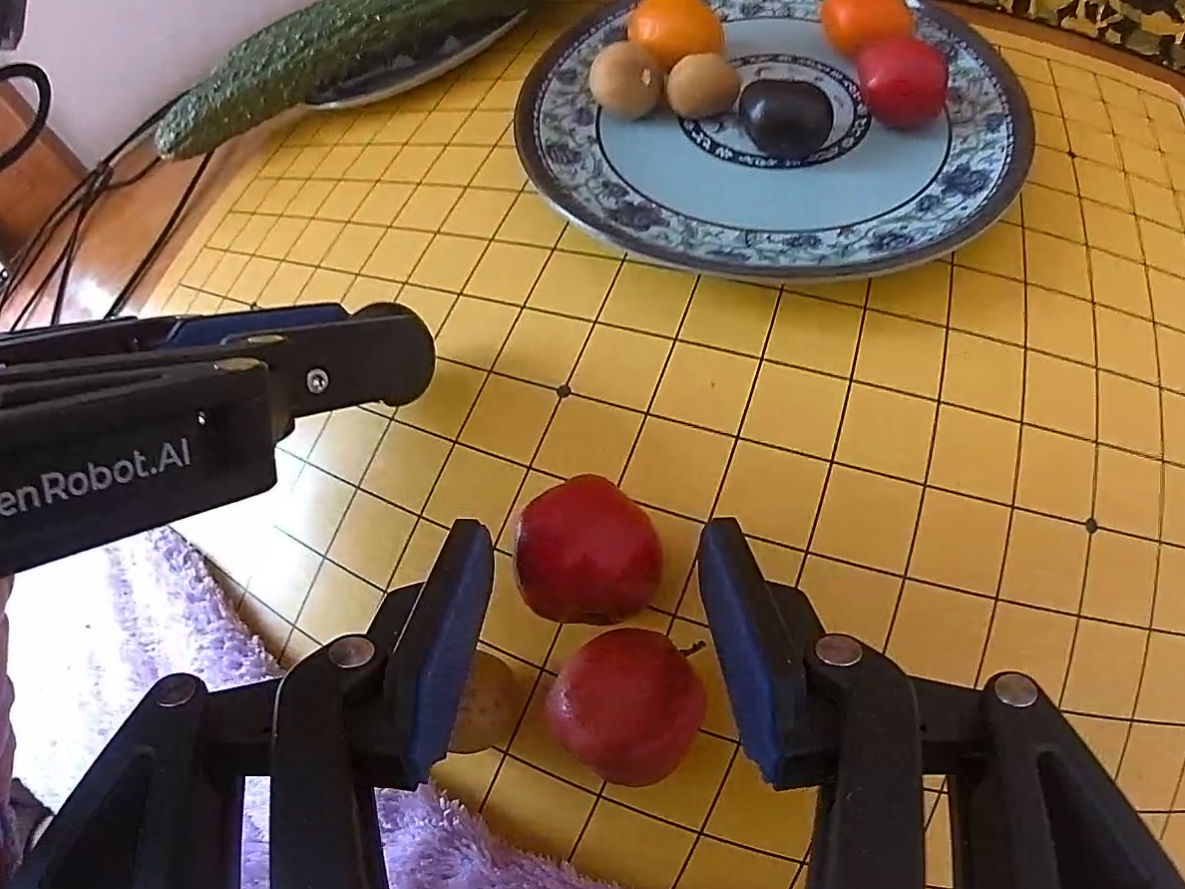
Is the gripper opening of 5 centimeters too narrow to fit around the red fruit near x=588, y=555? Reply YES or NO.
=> NO.
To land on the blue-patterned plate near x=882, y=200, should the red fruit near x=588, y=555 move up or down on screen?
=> Up.
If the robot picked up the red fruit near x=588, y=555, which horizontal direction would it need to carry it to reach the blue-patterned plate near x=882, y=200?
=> Right.
